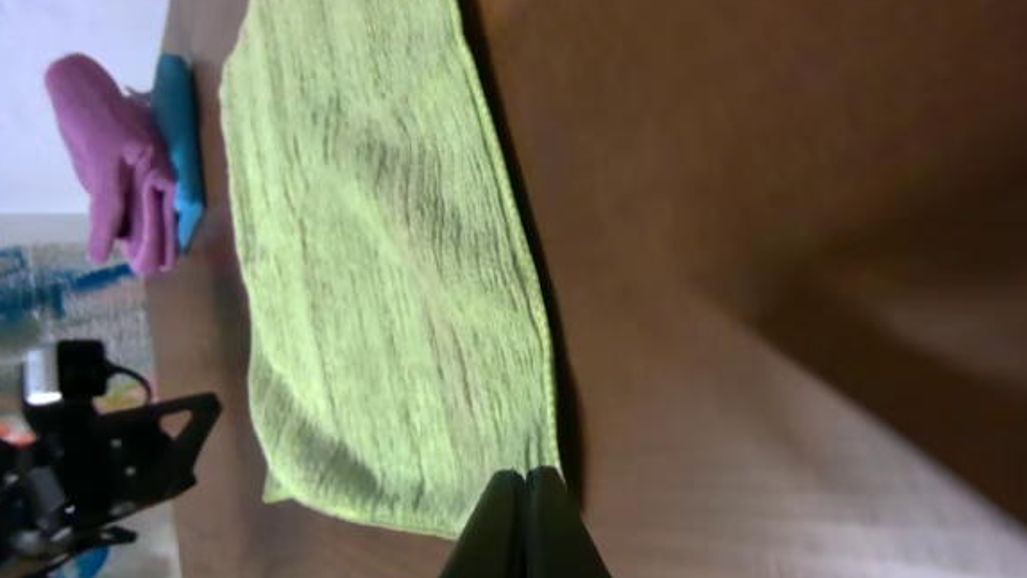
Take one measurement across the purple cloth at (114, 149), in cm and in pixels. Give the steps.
Physical size ≈ 19.9 cm
Opposite edges: (92, 59), (146, 274)
Apparent size = √((146 - 92)² + (274 - 59)²) = 222 px
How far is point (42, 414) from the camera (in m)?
0.37
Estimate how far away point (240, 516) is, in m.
0.50
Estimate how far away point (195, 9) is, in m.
0.48
